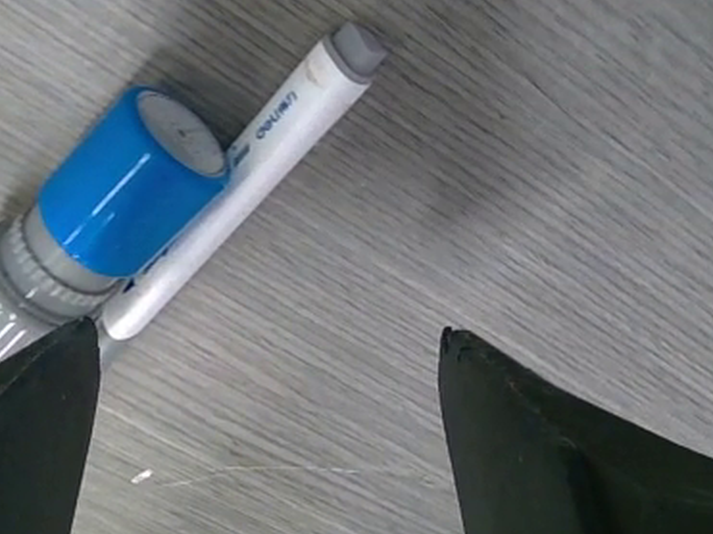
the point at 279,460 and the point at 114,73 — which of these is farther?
the point at 279,460

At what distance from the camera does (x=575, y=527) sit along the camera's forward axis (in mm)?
83

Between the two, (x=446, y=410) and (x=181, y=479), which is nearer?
(x=446, y=410)

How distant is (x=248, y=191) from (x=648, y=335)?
10.6cm

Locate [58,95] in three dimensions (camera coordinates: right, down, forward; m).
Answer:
(-0.063, -0.037, 0.154)

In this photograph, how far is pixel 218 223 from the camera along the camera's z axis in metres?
0.160

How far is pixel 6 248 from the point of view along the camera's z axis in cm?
14.9

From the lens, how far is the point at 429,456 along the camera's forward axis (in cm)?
21.7

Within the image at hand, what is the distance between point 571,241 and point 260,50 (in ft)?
0.269

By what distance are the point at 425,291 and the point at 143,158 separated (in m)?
0.079

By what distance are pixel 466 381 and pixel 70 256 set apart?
7.9cm

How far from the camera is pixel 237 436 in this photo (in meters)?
0.213

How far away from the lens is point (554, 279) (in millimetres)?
182

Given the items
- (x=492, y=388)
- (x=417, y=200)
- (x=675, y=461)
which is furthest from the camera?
(x=417, y=200)

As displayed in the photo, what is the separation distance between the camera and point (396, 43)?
0.490 feet

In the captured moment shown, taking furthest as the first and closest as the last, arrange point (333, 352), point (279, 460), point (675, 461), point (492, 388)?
point (279, 460) → point (333, 352) → point (492, 388) → point (675, 461)

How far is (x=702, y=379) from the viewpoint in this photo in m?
0.201

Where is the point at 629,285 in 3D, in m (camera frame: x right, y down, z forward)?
(0.064, 0.004, 0.183)

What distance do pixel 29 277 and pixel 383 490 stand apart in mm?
126

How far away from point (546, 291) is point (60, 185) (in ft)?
0.371

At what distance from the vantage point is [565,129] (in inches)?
6.32

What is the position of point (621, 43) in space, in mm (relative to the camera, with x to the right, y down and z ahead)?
(51, -44, 150)

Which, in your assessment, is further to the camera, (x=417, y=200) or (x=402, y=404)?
(x=402, y=404)
